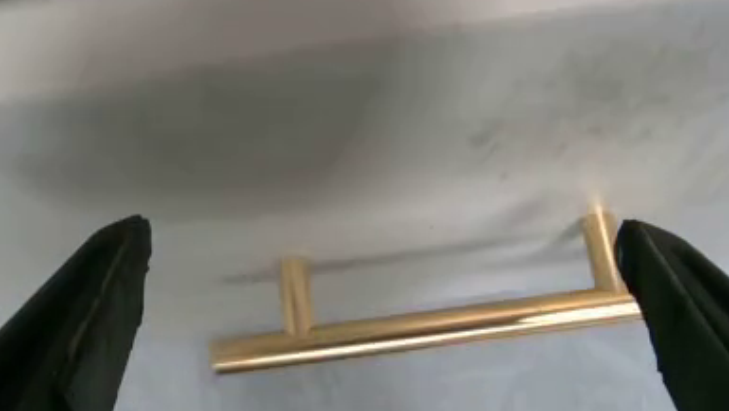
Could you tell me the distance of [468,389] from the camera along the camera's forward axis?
54.4 cm

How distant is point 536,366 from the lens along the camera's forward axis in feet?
1.79

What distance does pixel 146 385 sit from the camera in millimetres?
567

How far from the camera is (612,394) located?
53.5 centimetres

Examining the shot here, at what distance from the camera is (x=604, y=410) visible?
0.53 m

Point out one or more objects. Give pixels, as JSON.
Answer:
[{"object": "brass handle", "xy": [421, 317]}]

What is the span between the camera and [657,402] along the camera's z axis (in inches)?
20.83

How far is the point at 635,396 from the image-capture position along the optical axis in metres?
0.53

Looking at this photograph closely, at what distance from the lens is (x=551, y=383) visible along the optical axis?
54.0 centimetres
